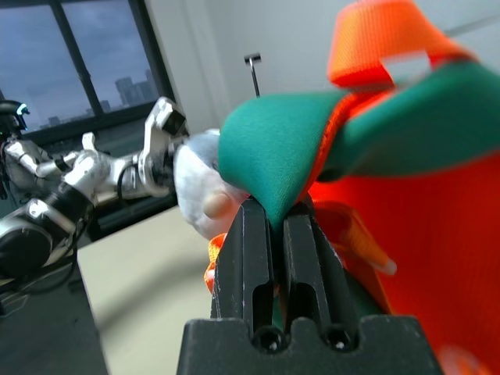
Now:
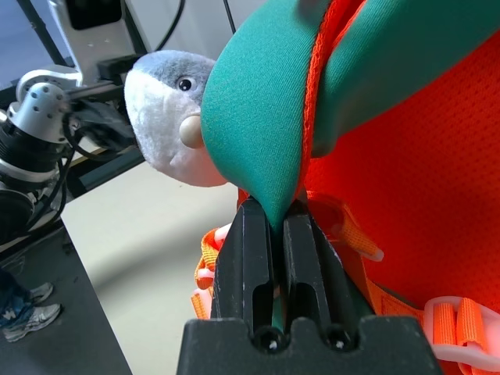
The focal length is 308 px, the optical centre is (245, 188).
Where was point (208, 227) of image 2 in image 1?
hidden
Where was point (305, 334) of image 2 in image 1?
on the gripper
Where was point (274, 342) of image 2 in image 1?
on the gripper
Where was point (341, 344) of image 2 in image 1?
on the gripper
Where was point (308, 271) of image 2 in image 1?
on the gripper
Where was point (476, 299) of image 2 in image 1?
out of view
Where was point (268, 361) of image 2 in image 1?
on the gripper
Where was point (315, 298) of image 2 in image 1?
on the gripper
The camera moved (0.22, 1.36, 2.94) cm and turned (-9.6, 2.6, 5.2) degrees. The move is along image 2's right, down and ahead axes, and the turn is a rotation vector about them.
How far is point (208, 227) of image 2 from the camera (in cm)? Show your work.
Same point in image 1: hidden, so can't triangulate
Estimated depth ≈ 45.2 cm
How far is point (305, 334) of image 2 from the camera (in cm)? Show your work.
Same point in image 1: it moves with the camera, so can't triangulate
Estimated depth ≈ 6.3 cm
